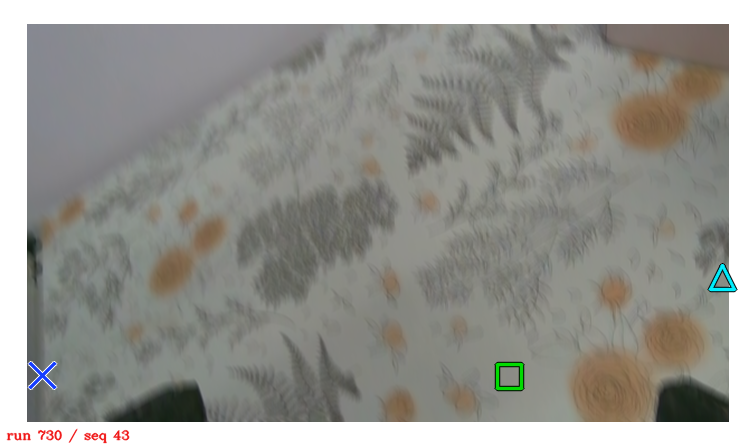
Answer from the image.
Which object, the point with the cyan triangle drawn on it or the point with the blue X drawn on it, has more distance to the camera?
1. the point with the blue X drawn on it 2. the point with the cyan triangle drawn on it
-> 1
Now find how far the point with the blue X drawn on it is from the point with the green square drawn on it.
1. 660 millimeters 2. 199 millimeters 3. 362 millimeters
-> 3
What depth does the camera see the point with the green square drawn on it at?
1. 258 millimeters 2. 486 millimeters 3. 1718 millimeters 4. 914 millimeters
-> 1
